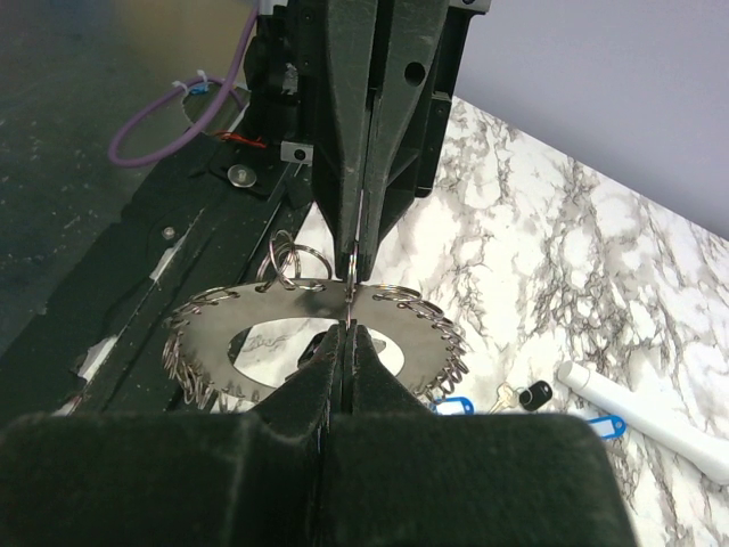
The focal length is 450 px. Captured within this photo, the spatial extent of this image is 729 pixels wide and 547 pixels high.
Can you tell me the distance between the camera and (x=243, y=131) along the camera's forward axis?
502mm

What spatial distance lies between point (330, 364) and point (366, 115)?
0.10 m

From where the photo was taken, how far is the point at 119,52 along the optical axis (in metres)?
0.50

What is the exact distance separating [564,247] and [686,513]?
328mm

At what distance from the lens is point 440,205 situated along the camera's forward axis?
0.56 meters

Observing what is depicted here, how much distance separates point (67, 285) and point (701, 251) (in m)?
0.87

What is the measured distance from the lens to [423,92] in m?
0.19

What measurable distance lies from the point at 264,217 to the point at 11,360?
0.24 metres

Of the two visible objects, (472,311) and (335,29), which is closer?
(335,29)

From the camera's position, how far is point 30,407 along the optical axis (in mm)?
315

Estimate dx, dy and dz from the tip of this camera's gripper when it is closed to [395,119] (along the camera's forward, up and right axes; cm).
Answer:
(2.1, 7.9, 1.7)

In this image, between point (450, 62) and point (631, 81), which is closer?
point (450, 62)

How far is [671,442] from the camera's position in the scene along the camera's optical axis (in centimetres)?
47.5

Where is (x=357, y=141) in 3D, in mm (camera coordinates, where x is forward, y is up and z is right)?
(167, 50, -4)

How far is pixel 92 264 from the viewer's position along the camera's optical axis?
14.94 inches

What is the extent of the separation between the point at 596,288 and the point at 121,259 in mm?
557

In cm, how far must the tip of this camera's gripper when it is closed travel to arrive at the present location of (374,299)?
2.8

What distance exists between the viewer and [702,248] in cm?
72.8

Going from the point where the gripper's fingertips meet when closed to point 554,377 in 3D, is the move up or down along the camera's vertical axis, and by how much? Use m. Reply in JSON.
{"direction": "down", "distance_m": 0.093}

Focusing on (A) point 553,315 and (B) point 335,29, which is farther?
(A) point 553,315

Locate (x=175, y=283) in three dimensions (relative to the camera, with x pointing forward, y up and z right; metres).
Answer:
(0.398, -0.006, -0.171)

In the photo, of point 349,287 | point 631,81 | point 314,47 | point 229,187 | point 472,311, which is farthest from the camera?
point 631,81

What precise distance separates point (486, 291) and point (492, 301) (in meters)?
0.01

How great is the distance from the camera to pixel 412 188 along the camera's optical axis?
223 mm

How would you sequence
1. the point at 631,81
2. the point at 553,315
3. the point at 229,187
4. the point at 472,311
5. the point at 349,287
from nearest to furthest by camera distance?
the point at 349,287, the point at 229,187, the point at 472,311, the point at 553,315, the point at 631,81

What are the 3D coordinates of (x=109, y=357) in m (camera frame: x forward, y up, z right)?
(0.350, -0.064, -0.204)

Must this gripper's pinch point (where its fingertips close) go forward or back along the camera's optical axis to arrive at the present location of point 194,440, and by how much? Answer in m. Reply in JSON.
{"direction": "back", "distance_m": 0.116}
